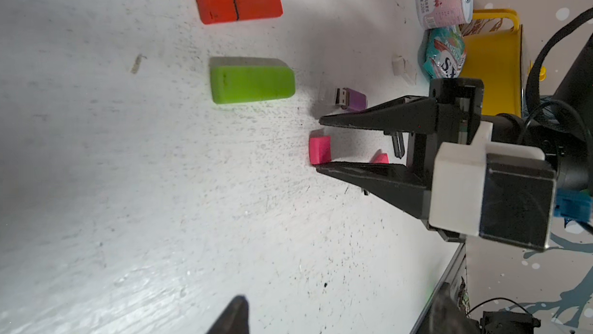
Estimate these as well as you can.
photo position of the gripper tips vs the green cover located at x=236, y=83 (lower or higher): lower
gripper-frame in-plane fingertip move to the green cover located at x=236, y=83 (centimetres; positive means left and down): (5.2, -3.1)
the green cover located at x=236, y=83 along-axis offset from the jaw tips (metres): 0.094
